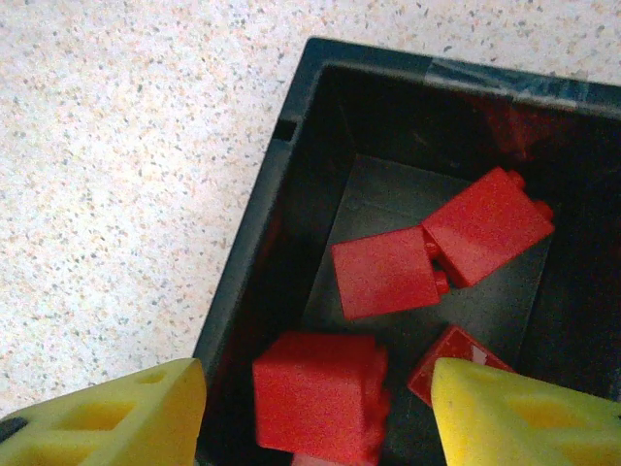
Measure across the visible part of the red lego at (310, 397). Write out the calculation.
Physical size ≈ 5.1 cm
Opposite edges: (255, 394), (388, 402)
Size in pixels = √((388 - 255)² + (402 - 394)²) = 133 px
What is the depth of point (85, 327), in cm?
22.3
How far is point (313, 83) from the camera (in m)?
0.12
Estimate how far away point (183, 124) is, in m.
0.23
